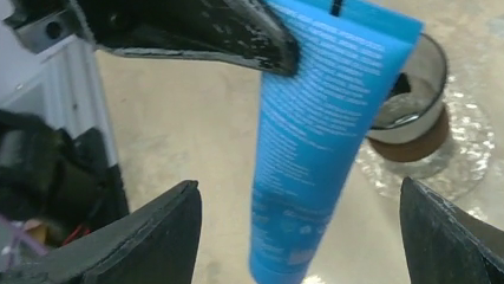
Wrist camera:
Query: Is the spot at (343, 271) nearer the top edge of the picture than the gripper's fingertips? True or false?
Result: false
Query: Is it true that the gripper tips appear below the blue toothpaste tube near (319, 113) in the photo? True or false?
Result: true
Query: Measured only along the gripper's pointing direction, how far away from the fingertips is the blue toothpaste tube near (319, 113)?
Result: about 1.0 centimeters
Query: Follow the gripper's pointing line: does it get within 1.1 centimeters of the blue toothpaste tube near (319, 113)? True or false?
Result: false
